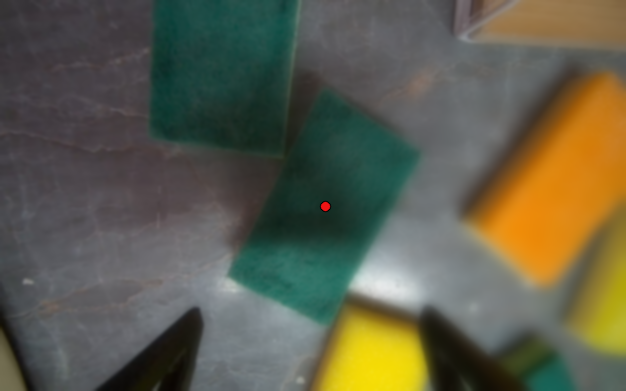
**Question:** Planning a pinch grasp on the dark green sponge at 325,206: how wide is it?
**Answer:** 66 mm

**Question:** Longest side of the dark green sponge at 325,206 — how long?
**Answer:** 113 mm

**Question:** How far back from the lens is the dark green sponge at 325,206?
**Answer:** 128 mm

